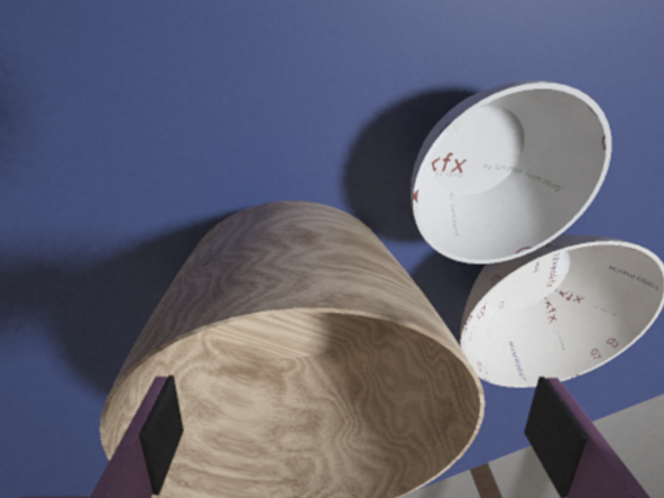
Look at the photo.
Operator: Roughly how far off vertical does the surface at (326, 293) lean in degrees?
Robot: 5 degrees
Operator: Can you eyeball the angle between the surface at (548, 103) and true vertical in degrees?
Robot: 29 degrees
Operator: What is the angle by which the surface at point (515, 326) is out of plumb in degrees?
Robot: 37 degrees
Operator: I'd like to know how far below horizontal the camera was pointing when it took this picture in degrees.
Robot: 54 degrees
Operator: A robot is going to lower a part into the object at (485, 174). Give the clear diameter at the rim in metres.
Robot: 0.097 m
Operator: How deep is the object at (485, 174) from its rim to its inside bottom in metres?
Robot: 0.043 m
